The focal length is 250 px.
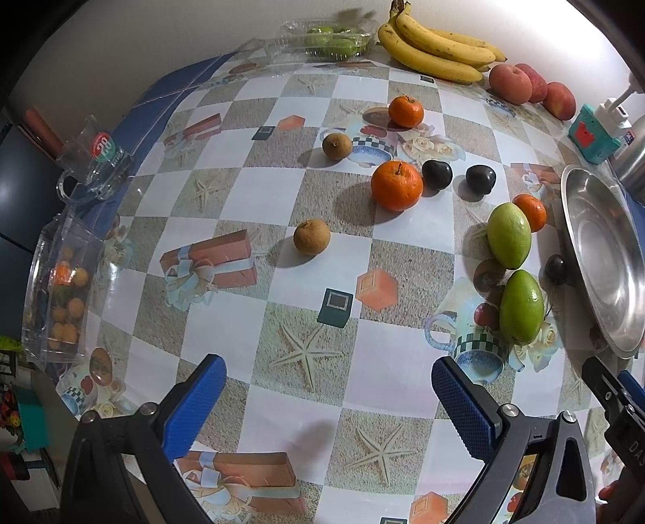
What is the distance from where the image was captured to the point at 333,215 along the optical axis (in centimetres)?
19.1

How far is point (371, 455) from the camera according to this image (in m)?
0.140

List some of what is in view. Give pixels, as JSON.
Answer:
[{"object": "glass mug", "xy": [97, 161]}]

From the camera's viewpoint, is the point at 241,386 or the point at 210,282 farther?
the point at 210,282

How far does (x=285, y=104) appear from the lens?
0.782 feet

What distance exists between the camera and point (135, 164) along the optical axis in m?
0.249

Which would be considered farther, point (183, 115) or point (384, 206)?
point (183, 115)

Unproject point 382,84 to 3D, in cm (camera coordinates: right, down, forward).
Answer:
(7.2, -25.7, 23.8)

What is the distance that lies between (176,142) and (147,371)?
27.9 cm

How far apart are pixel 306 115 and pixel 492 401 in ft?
0.962

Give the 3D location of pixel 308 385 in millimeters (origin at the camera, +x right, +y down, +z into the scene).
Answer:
(-12, 69, 158)

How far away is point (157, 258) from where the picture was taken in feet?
0.648

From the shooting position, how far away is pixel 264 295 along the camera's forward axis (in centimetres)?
17.8

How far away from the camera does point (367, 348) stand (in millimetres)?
161

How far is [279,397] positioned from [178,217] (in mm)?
192

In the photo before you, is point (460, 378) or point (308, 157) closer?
point (460, 378)

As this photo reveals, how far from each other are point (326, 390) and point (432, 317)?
3.50 inches

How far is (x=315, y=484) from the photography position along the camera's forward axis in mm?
135
